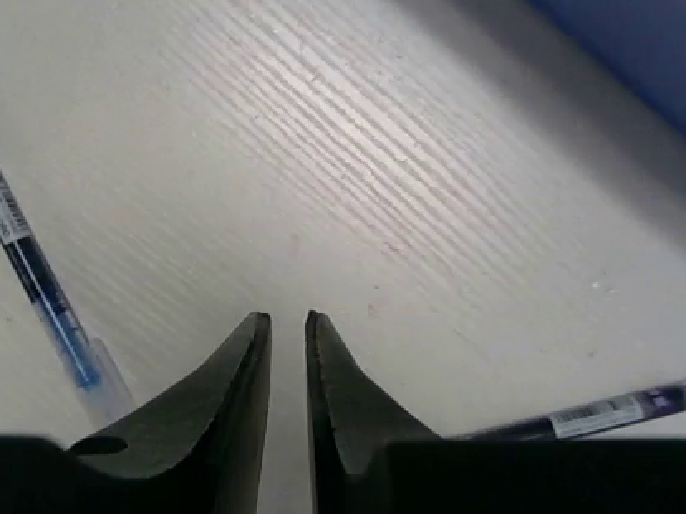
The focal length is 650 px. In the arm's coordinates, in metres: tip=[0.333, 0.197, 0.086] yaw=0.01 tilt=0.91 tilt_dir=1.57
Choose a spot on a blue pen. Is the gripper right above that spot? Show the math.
Blue pen: at (103, 393)
Where the gripper would land: (293, 312)
Error right in the image ≈ -0.064 m
Error up in the image ≈ -0.028 m
Image right, in the arm's axes = (cos(yaw), sin(yaw)) = (cos(0.01), sin(0.01)) = (1.000, 0.010)
Image up, in the arm's axes = (-sin(yaw), cos(yaw)) = (-0.010, 1.000)
Move = error right * image right + error up * image up = -0.064 * (1.000, 0.010) + (-0.028) * (-0.010, 1.000) = (-0.064, -0.029) m
Target = tip + move = (0.333, 0.197) + (-0.064, -0.029) = (0.269, 0.168) m
Length of the move = sqrt((-0.064)^2 + (-0.029)^2) = 0.070 m
Lined up (within 0.02 m)? 0.070 >= 0.02, so no
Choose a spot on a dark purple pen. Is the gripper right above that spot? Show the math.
Dark purple pen: at (658, 402)
Where the gripper would land: (293, 312)
Error right in the image ≈ 0.123 m
Error up in the image ≈ -0.028 m
Image right, in the arm's axes = (cos(yaw), sin(yaw)) = (cos(0.01), sin(0.01)) = (1.000, 0.010)
Image up, in the arm's axes = (-sin(yaw), cos(yaw)) = (-0.010, 1.000)
Move = error right * image right + error up * image up = 0.123 * (1.000, 0.010) + (-0.028) * (-0.010, 1.000) = (0.123, -0.027) m
Target = tip + move = (0.333, 0.197) + (0.123, -0.027) = (0.456, 0.170) m
Length of the move = sqrt(0.123^2 + (-0.027)^2) = 0.126 m
Lined up (within 0.02 m)? 0.126 >= 0.02, so no
